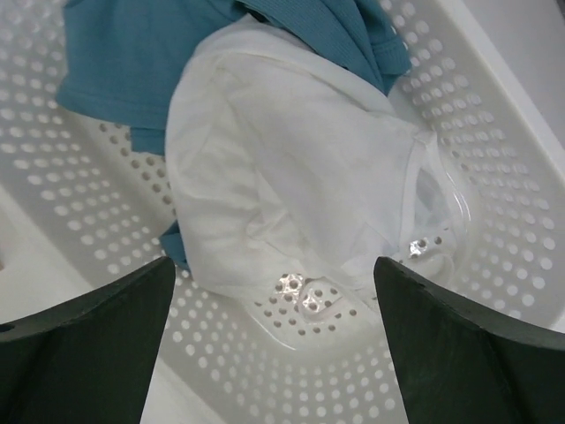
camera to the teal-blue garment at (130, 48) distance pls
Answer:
About 219 millimeters.
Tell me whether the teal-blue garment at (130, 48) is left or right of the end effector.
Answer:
Left.
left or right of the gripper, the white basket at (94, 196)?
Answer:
Left.
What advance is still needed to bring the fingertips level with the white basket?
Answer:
About 79 millimeters.
